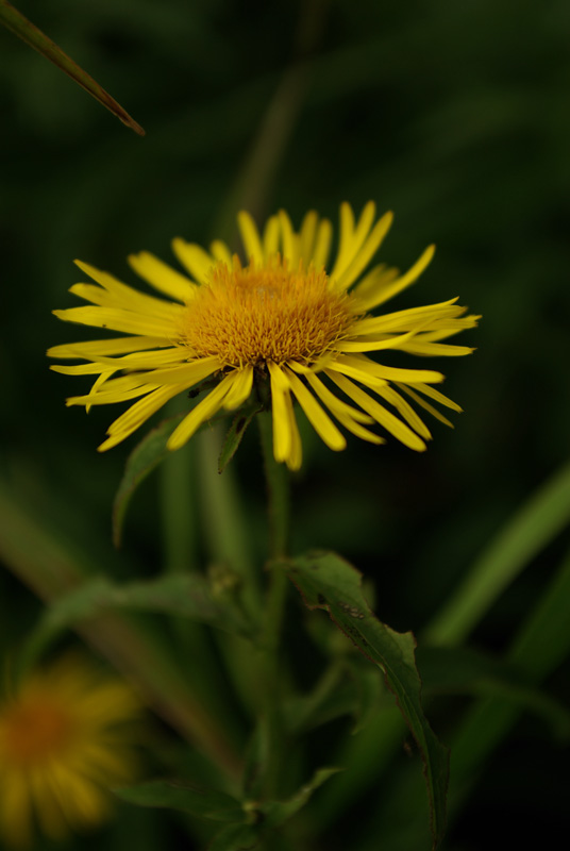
Going straight from the green leaf at pixel (144, 467) to the green stem at pixel (273, 606) covers 1.7 cm.
The yellow petal at pixel (379, 413) appears at a camera distance of 9.0 cm.
Seen from the camera, the green stem at pixel (273, 606) lies at a depth of 9.9 cm.
